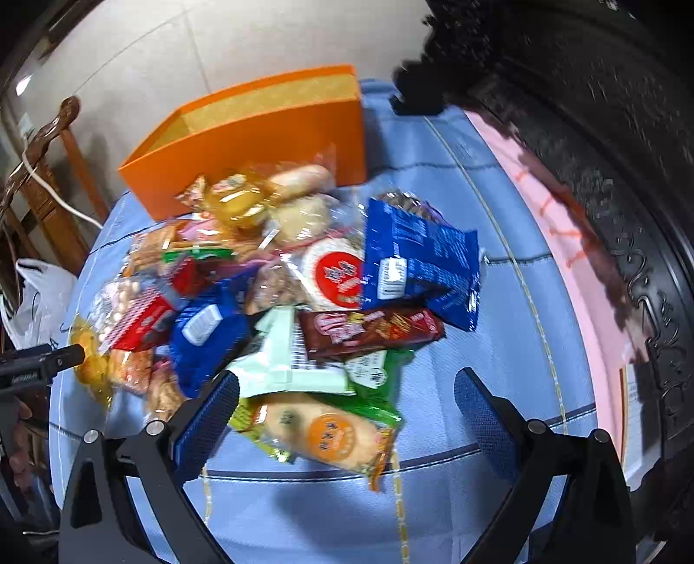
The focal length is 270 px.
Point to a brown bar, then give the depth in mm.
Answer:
(372, 329), 173 mm

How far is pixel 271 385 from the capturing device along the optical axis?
0.15 meters

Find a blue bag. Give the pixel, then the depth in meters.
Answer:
(416, 260), 0.181 meters

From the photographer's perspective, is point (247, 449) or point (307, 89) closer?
point (247, 449)

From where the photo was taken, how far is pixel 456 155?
13.17 inches

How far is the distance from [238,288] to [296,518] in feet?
0.62

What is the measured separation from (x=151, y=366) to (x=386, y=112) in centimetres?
53.9

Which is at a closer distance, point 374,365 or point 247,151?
point 374,365

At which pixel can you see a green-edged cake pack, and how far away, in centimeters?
(321, 429), 15.3 centimeters

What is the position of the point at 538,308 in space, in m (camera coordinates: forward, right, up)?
(0.208, 0.181, -0.014)

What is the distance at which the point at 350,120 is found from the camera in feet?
0.76

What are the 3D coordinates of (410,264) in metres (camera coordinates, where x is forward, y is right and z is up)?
(0.179, 0.043, 0.020)

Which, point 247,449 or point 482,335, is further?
point 482,335

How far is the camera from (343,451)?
14.7 centimetres

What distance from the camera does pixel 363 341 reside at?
0.544ft

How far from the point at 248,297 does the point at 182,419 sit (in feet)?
0.51

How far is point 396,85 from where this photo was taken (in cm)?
37.5

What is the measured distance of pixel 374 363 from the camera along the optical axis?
0.17 m

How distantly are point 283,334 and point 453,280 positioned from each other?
12.6 cm

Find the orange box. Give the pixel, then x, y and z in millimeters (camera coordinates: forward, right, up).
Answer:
(260, 129), at (232, -91, 171)

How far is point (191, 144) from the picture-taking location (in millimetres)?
233
